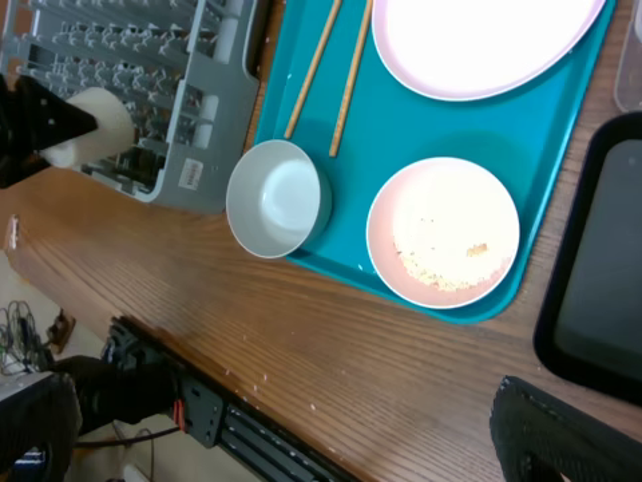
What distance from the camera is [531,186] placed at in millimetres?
365

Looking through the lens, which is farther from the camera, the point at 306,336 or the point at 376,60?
the point at 306,336

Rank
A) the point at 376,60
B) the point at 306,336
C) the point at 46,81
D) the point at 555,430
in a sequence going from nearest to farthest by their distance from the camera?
1. the point at 555,430
2. the point at 376,60
3. the point at 306,336
4. the point at 46,81

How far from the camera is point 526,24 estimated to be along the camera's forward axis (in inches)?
14.38

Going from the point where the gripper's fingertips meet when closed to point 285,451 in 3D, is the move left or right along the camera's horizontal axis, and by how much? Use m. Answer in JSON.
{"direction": "left", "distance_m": 0.030}

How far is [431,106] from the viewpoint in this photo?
409 millimetres

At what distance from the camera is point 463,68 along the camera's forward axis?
0.389 meters

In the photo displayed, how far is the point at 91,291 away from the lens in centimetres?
69.3

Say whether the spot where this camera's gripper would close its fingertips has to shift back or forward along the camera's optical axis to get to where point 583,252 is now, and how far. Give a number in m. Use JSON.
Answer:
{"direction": "forward", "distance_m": 0.250}

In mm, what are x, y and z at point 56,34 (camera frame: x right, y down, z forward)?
(-460, -361, 711)

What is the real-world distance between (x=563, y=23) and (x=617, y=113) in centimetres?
8.0

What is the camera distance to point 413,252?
396 millimetres

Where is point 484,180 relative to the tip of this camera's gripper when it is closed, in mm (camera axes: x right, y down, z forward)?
(136, -82, 256)

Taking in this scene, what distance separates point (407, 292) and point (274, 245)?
16.0 cm

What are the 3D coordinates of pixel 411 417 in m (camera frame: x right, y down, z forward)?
(0.083, 0.164, 0.413)

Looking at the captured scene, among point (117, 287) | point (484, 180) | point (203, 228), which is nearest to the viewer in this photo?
point (484, 180)

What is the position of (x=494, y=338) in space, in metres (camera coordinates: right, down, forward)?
(0.145, 0.082, 0.378)

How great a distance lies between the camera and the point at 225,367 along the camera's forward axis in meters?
0.534

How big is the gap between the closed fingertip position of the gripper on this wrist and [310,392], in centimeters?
39.7

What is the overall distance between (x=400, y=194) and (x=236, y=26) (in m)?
0.264

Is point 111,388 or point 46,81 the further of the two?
point 46,81

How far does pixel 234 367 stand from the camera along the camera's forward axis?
526mm

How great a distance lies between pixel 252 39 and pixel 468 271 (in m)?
0.345

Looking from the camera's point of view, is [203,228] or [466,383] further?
[203,228]

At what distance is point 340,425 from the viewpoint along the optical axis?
1.478ft

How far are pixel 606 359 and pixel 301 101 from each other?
36.2 cm

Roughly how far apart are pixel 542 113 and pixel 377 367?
10.48 inches
